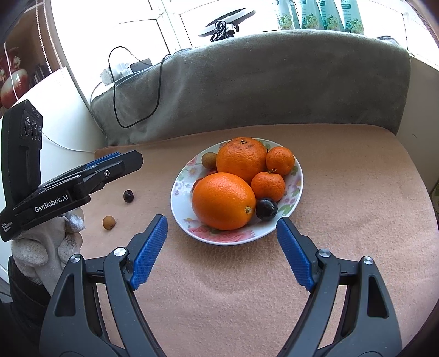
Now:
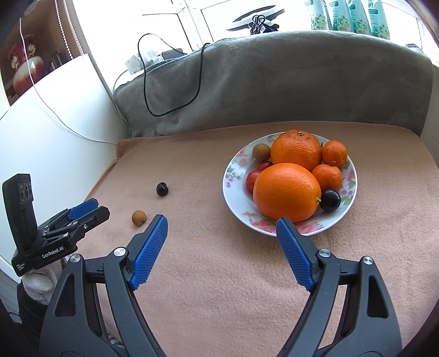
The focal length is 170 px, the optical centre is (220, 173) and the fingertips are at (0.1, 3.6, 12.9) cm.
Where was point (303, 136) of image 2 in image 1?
[245, 144]
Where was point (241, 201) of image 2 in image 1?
[186, 208]
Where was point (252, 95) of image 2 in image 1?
[206, 104]
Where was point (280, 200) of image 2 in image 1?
[207, 210]
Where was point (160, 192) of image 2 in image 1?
[126, 198]
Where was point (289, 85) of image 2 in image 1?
[241, 91]
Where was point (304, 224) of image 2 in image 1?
[238, 232]
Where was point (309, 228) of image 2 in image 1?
[241, 236]
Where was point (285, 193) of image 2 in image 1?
[210, 203]
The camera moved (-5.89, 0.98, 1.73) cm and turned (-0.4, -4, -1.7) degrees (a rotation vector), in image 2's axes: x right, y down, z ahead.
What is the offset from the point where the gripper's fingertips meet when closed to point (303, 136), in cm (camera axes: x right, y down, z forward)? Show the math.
In image 1: (245, 144)
Lens distortion: too large to triangulate
Depth by eye ≈ 19.8 cm
Right of the camera ≈ 10.7 cm
Down from the camera ≈ -4.8 cm
From the fingertips = (right, down, depth) - fingertips = (10.7, -4.8, 19.8) - (0.1, 3.6, 12.9) = (10.6, -8.4, 6.9) cm
Between the fingers? no
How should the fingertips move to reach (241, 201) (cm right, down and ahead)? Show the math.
In image 1: (186, 208)
Lens distortion: small
Corrected for the turn = (186, 208) rotated by (0.4, 4, 1.7) degrees = (197, 206)
Parallax in x = 197 - 241 = -44 px
Pixels from centre = 197 - 220 = -23 px
Depth = (focal length * move right - pixels from centre * move ahead) / parallax = (170 * (-5.89) - (-23) * 1.73) / (-44) = (-1001.3 - (-39.79)) / (-44) = -961.51 / (-44) = 21.9 cm
Right of the camera = (x - centre x) * depth / focal length = (241 - 220) * 21.9 / 170 = 2.7 cm
Down from the camera = (y - centre y) * depth / focal length = (201 - 173) * 21.9 / 170 = 3.6 cm
From the fingertips = (right, down, depth) - fingertips = (2.7, 3.6, 21.9) - (0.1, 3.6, 12.9) = (2.6, 0.0, 9.0) cm
Between the fingers? no
